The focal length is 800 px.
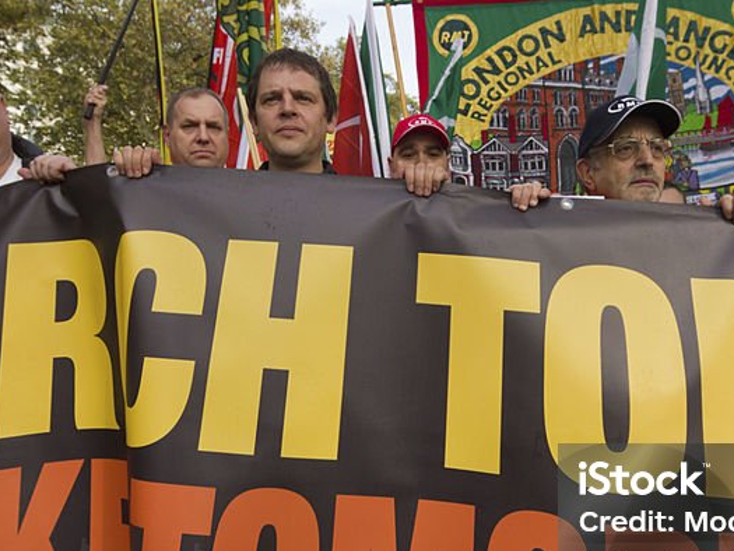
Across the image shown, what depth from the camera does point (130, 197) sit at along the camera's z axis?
2.06 metres

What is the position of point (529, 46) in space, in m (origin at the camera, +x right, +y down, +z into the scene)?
(1.09, -1.51, 5.41)

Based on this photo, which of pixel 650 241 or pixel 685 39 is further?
pixel 685 39

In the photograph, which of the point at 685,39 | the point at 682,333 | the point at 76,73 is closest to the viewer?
the point at 682,333

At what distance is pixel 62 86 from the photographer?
2188 centimetres

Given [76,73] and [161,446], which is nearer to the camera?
[161,446]

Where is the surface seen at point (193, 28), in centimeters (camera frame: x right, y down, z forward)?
(-487, -694, 2379)

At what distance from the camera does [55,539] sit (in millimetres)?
2047

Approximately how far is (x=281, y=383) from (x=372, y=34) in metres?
2.93

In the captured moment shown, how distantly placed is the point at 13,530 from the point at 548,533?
1339 mm

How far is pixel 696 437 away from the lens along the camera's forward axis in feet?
5.94

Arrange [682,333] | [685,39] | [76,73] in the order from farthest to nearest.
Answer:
1. [76,73]
2. [685,39]
3. [682,333]

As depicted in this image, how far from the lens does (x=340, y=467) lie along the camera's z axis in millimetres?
1882

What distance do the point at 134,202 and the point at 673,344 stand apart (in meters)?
1.36

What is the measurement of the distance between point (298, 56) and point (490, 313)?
1244 millimetres

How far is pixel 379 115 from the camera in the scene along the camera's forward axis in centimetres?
382

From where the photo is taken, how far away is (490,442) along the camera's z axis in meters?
1.86

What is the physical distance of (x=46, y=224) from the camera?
2.17m

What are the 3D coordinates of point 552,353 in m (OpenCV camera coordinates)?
(0.44, 0.19, 1.87)

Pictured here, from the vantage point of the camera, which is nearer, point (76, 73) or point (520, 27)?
point (520, 27)

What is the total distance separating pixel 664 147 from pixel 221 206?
1422 millimetres

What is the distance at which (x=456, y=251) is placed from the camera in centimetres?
196

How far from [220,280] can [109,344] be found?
36cm
